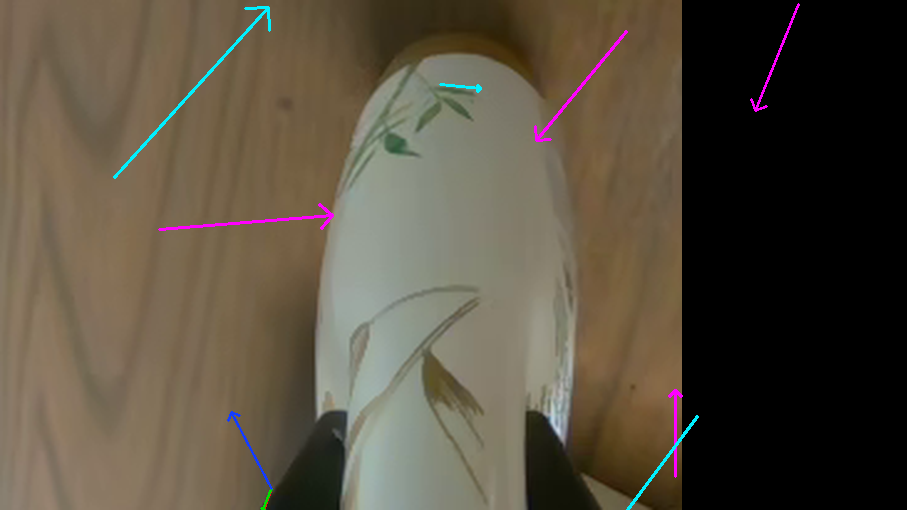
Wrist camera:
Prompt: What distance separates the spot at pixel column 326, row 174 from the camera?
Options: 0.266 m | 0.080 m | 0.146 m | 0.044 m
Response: 0.266 m

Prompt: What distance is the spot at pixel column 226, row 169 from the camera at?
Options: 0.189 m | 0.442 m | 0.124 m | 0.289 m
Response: 0.289 m

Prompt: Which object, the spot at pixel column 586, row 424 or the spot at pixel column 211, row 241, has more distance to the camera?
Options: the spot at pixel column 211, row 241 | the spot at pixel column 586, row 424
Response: the spot at pixel column 211, row 241

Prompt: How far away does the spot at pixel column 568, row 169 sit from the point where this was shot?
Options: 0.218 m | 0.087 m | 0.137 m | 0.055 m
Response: 0.218 m

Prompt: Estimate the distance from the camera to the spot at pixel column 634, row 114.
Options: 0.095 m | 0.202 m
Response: 0.202 m

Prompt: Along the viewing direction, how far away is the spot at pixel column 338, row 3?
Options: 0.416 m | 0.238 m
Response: 0.238 m

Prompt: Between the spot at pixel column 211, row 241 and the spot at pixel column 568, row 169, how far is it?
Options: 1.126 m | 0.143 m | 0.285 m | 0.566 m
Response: 0.143 m

